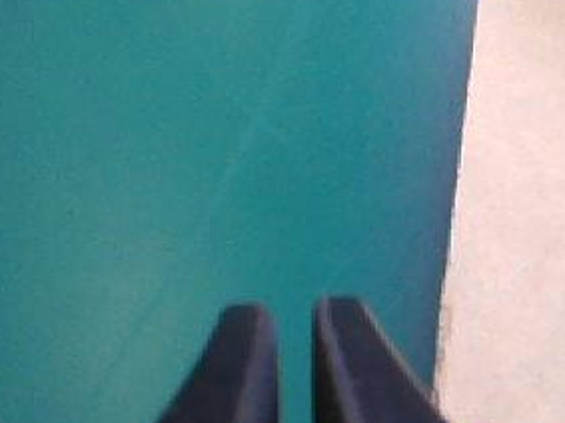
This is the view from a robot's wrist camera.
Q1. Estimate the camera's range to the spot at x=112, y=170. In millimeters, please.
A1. About 346 mm.

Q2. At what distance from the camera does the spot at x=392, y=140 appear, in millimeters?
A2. About 337 mm.

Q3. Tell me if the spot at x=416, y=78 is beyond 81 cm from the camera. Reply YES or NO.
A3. NO.

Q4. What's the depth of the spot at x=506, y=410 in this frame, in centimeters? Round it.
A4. About 27 cm.

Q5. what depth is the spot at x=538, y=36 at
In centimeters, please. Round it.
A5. About 36 cm.

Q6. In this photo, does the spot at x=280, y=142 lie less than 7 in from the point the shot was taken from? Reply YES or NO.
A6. NO.

